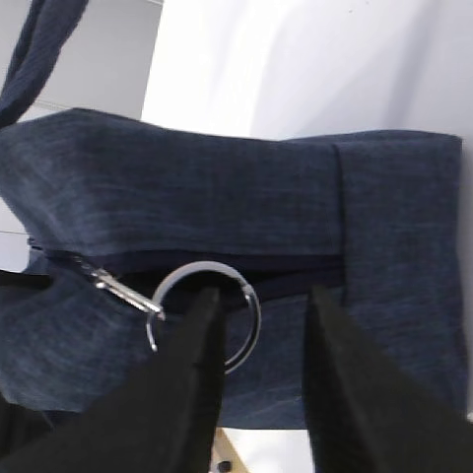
> Where is the bag at pixel 351,214 vertically relative to where my hand is pointing, in the wrist camera image?
6 mm up.
> 20 mm forward along the gripper axis — would that still leave it short of the bag at pixel 351,214? True or false?
True.
> Horizontal and vertical move so the jaws point at the looped navy handle?
72 mm left, then 66 mm up.
> To center the gripper on the bag at pixel 351,214, go left or right?
Right.
> I need the approach-axis distance from the fingertips to the looped navy handle.
Approximately 89 mm.
